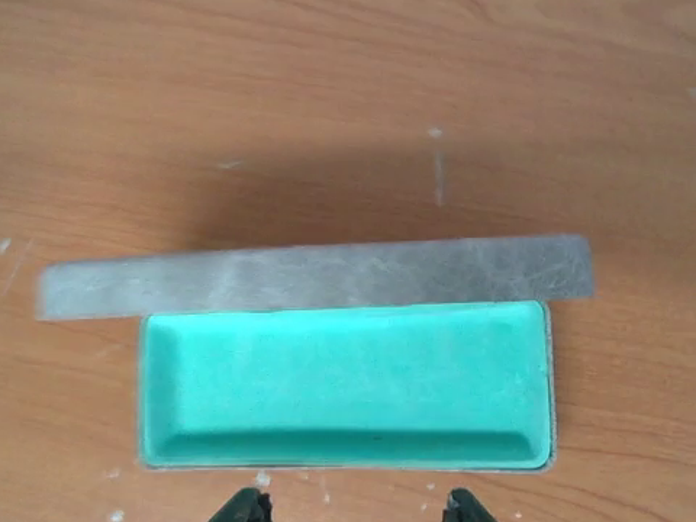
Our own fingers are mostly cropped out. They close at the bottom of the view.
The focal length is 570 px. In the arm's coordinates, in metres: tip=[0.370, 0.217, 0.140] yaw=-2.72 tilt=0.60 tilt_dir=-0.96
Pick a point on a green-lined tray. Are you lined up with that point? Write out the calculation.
Green-lined tray: pixel (424, 384)
Spot straight below the gripper: (402, 432)
Gap right in the image: about 0.008 m
Gap up in the image: about 0.018 m
Image right, in the arm's axes = (cos(yaw), sin(yaw)) = (cos(-2.72), sin(-2.72)) = (-0.912, -0.409)
Image up, in the arm's axes = (-sin(yaw), cos(yaw)) = (0.409, -0.912)
Move = gap right * image right + gap up * image up = 0.008 * (-0.912, -0.409) + 0.018 * (0.409, -0.912) = (0.000, -0.020) m
New position = tip + move = (0.370, 0.217) + (0.000, -0.020) = (0.370, 0.197) m
Distance to move = sqrt(0.000^2 + (-0.020)^2) = 0.02000 m
Lined up (within 0.02 m)? 0.02000 >= 0.02, so no
